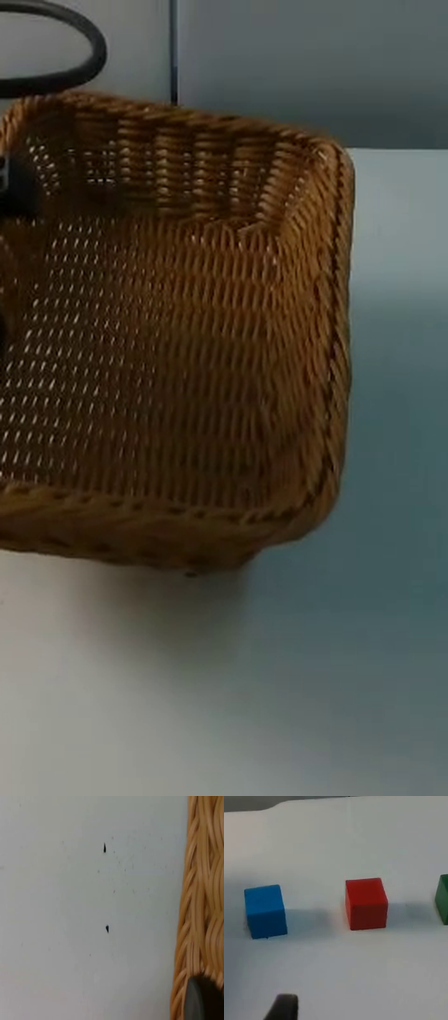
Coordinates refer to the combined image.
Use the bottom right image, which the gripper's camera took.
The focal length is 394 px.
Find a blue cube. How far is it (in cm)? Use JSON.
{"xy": [265, 911], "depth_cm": 50.4}
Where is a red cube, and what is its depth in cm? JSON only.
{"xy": [367, 904], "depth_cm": 50.7}
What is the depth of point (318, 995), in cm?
47.4
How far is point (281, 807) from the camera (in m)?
0.764
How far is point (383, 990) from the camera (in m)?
0.476
